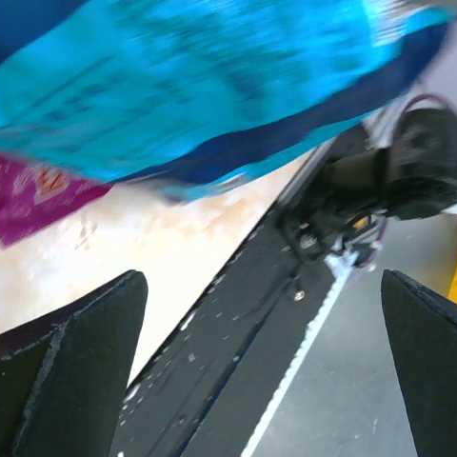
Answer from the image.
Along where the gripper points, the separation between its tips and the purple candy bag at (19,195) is 5.6 cm.
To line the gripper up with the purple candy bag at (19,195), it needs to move 11.6 cm left.
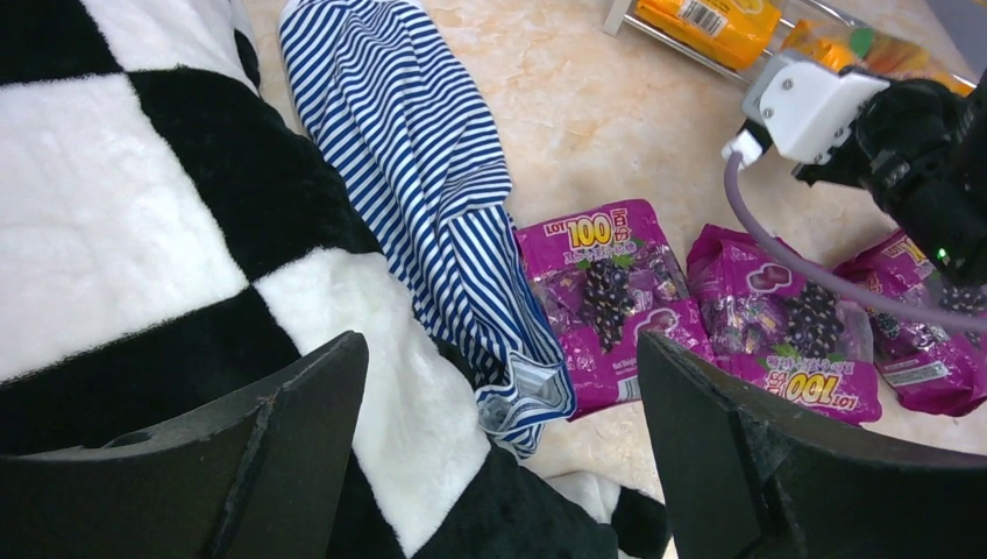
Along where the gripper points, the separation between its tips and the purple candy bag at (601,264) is 19.3 cm.
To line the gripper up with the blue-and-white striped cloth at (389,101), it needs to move 9.9 cm left.
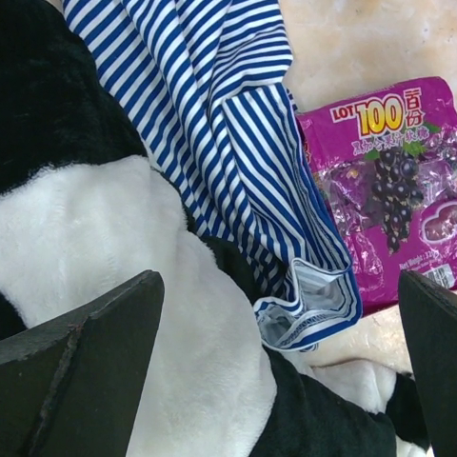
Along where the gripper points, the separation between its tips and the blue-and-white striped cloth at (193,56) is 22.4 cm.
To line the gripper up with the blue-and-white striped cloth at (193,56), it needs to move 6.7 cm left.
